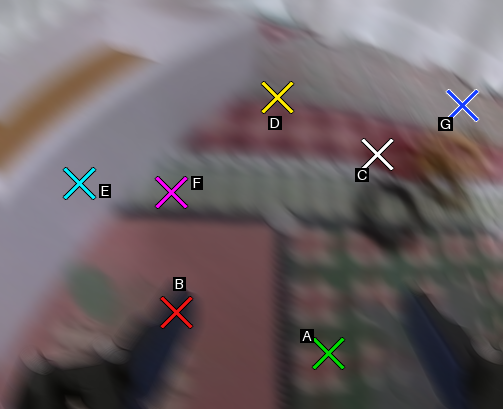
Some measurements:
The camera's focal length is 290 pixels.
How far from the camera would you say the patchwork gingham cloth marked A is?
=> Its depth is about 175mm.
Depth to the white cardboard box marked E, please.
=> Maybe 180mm.
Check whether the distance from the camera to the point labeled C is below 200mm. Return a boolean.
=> false
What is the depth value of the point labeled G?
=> About 393mm.
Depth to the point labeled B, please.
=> Estimated at 94mm.
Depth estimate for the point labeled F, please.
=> I'd estimate 247mm.
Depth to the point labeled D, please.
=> The depth is 339mm.
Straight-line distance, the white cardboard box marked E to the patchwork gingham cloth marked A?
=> My estimate is 209mm.
